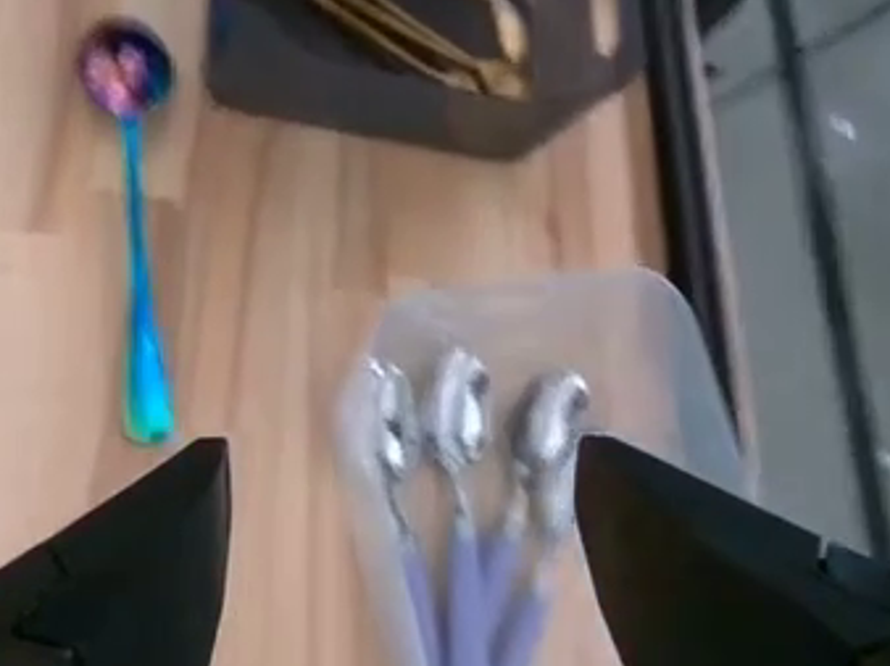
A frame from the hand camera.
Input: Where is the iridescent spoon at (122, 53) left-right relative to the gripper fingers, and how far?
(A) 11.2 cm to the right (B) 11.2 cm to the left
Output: B
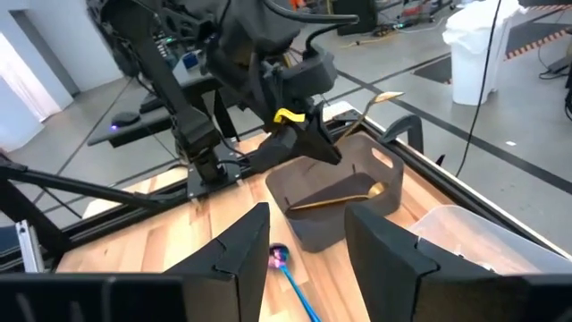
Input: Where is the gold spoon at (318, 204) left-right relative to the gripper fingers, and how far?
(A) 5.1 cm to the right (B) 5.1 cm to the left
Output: A
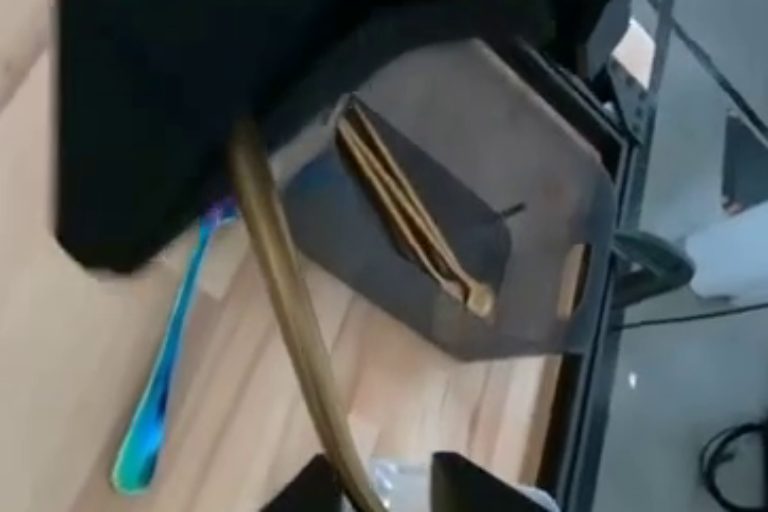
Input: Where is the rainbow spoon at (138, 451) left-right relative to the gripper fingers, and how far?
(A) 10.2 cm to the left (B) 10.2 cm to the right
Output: A
